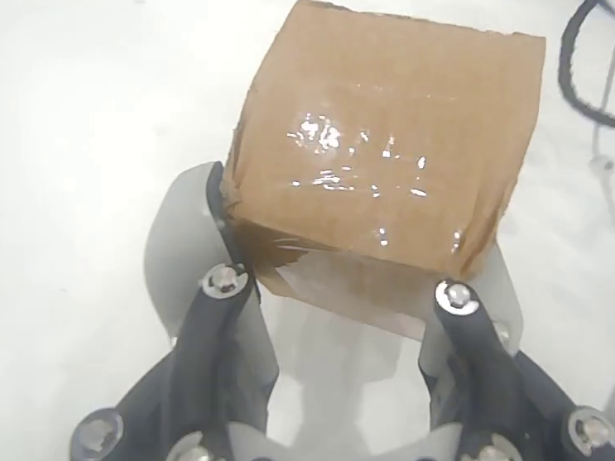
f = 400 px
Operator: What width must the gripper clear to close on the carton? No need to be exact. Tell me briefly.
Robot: Approximately 8 cm.
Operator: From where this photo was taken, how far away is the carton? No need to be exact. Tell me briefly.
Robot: About 11 cm.
